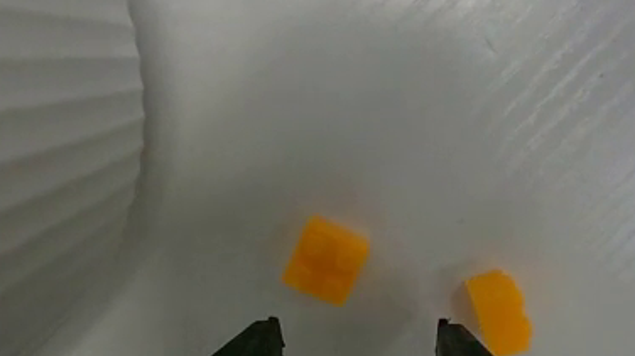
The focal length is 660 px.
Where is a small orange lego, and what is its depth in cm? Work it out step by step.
Pixel: (330, 257)
Edges: (311, 294), (342, 229)
Size in the image = √((342 - 311)² + (294 - 229)²) = 72 px
True size ≈ 1.8 cm
Depth = focal length · true size / size in the image = 660 · 1.8 / 72 = 16.5 cm
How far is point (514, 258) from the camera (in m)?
0.164
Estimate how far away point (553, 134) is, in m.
0.155
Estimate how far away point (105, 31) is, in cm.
11.1
